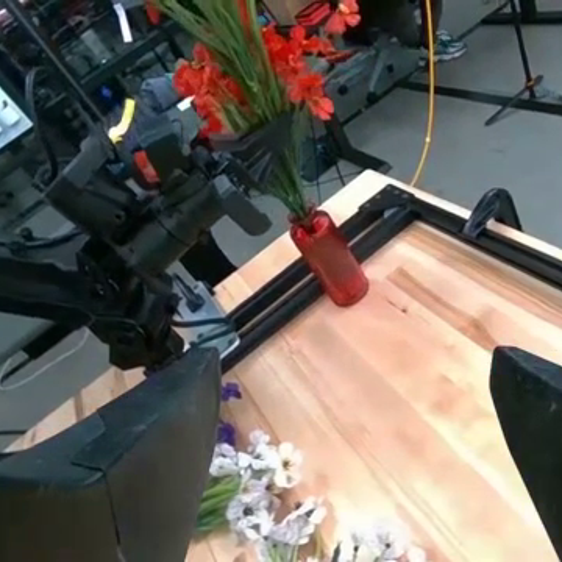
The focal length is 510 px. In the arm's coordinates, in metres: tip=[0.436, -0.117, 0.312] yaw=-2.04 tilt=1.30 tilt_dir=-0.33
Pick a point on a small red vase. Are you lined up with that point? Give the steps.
Small red vase: pixel (333, 261)
Going straight down, the gripper lands: below the picture
Offset right in the picture ≈ -0.103 m
Offset up in the picture ≈ 0.375 m
Picture right, in the arm's axes = (cos(yaw), sin(yaw)) = (cos(-2.04), sin(-2.04)) = (-0.452, -0.892)
Picture up, in the arm's axes = (-sin(yaw), cos(yaw)) = (0.892, -0.452)
Move = offset right × picture right + offset up × picture up = -0.103 × (-0.452, -0.892) + 0.375 × (0.892, -0.452) = (0.381, -0.078) m
Target = tip + move = (0.436, -0.117) + (0.381, -0.078) = (0.817, -0.195) m
Length of the move = √(0.381² + (-0.078)²) = 0.389 m
Lined up (within 0.02 m)? 0.389 ≥ 0.02, so no
